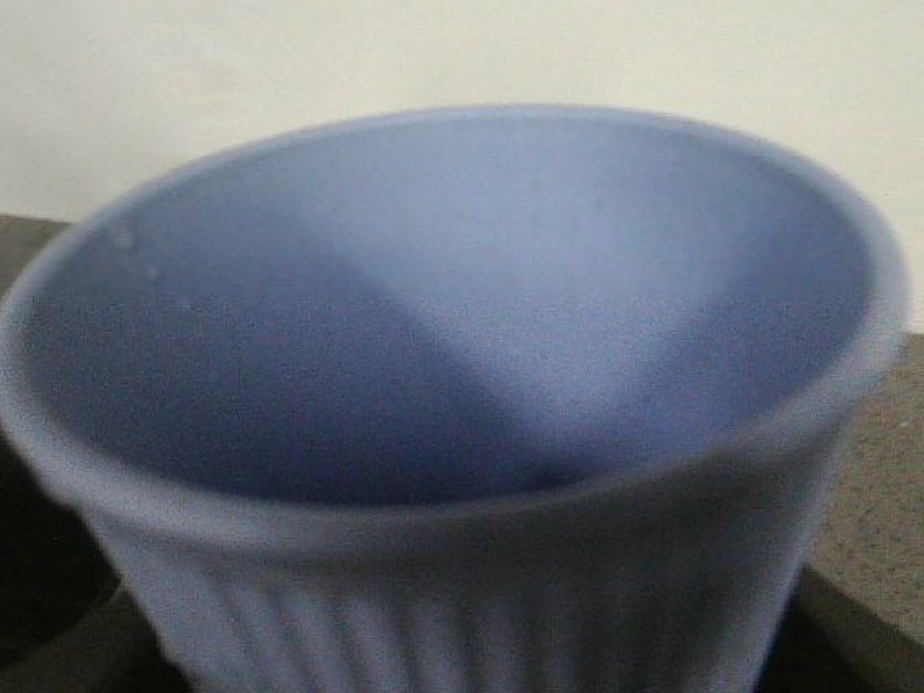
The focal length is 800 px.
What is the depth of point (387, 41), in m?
0.346
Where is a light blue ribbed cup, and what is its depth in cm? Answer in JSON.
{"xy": [448, 316], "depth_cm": 12.3}
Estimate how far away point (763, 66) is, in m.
0.324
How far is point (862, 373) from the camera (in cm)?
6.5
